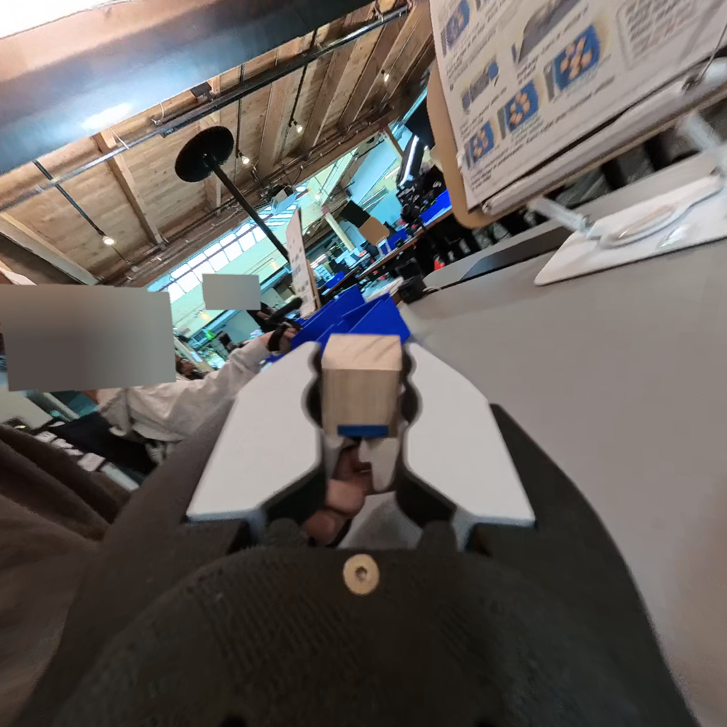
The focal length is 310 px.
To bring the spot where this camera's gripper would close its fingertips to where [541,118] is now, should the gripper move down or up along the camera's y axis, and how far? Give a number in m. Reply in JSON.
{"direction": "up", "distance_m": 0.256}

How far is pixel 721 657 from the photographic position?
4.63 inches

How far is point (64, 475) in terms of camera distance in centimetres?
28.6

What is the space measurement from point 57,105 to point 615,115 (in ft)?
9.26

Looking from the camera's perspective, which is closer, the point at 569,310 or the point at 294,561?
the point at 294,561

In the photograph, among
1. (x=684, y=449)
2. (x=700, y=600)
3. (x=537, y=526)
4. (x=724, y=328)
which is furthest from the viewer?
(x=724, y=328)

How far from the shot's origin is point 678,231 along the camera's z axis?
0.33m

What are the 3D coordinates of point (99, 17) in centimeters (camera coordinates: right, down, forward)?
(-157.2, -205.6, 181.3)

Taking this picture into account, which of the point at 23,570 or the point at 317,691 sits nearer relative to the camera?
the point at 317,691

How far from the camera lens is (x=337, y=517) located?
0.22 m

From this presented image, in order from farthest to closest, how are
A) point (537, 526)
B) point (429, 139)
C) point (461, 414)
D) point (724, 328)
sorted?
point (429, 139) → point (724, 328) → point (461, 414) → point (537, 526)

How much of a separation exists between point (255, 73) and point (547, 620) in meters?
5.42

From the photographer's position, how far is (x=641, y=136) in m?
0.28

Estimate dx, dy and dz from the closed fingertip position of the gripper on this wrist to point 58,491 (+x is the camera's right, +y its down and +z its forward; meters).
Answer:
(-0.260, 0.116, 0.115)

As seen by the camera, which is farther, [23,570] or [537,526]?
[23,570]

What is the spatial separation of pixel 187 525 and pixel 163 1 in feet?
10.57

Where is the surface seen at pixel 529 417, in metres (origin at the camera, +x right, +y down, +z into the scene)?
(0.147, 0.048, 0.270)

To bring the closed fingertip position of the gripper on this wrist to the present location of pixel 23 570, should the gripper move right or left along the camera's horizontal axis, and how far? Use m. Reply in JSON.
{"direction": "left", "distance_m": 0.212}

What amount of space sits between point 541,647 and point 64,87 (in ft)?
9.82

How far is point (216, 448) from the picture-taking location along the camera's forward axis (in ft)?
0.25

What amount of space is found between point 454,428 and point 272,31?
129.78 inches

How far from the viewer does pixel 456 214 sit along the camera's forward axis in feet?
1.53

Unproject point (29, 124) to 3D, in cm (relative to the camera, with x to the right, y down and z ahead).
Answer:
(-190.2, -136.1, 173.8)

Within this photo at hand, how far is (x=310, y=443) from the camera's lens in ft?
0.26

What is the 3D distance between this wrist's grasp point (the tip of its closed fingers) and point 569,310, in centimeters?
32.5

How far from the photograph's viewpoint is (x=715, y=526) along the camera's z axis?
14.6 centimetres

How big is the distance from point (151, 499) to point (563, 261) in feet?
1.81
